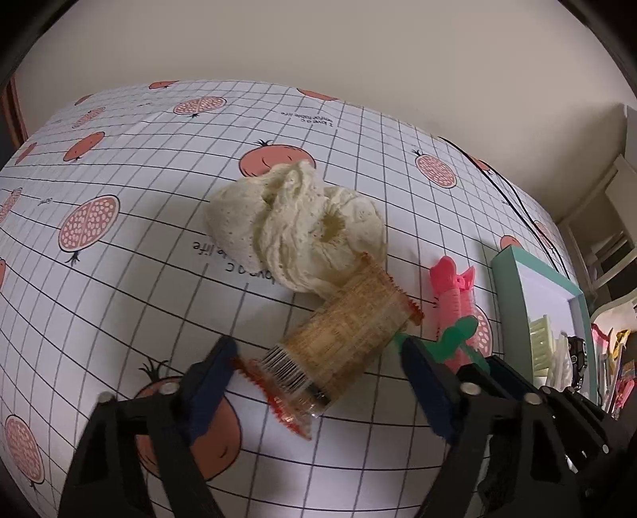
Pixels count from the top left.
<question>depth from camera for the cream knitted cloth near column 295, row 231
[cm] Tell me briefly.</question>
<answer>Looks like 12.3 cm.</answer>
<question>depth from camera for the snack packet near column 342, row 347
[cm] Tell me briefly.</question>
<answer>Looks like 10.8 cm.</answer>
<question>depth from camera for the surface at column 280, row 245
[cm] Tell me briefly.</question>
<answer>Looks like 12.6 cm.</answer>
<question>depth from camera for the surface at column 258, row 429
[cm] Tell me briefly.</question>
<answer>Looks like 10.5 cm.</answer>
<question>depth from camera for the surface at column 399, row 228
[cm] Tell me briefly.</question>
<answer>Looks like 19.3 cm.</answer>
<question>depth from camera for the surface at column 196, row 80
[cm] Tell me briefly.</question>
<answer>Looks like 28.8 cm.</answer>
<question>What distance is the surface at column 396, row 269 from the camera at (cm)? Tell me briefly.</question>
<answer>Somewhere near 17.2 cm.</answer>
